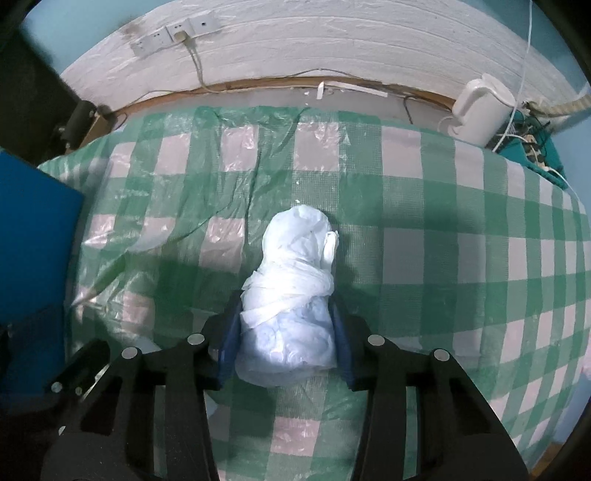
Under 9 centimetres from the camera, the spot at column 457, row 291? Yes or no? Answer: no
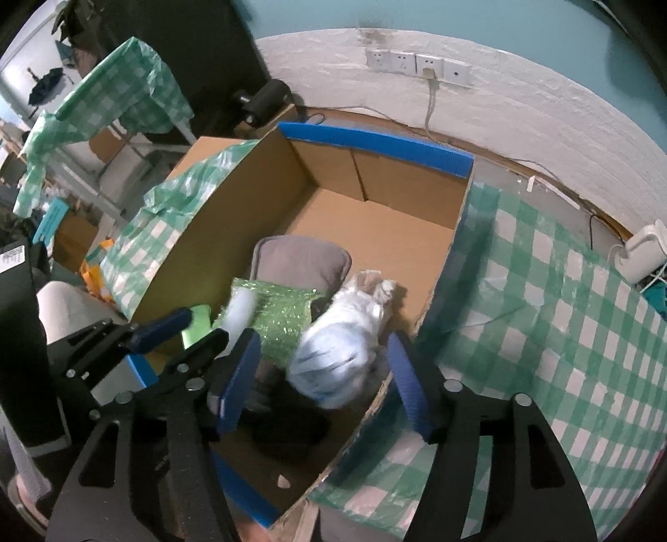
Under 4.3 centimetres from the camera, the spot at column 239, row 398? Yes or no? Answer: no
